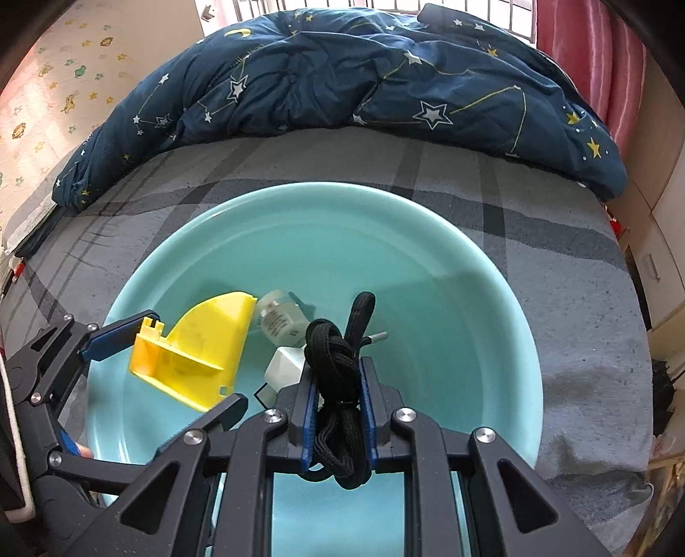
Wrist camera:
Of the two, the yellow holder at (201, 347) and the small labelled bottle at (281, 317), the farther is the small labelled bottle.
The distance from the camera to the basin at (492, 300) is 11.2 cm.
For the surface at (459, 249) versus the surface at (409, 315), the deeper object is the surface at (409, 315).
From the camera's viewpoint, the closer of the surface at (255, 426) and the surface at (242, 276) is the surface at (255, 426).
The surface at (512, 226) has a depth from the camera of 24.7 cm.
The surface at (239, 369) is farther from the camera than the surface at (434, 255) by 6.4 cm.
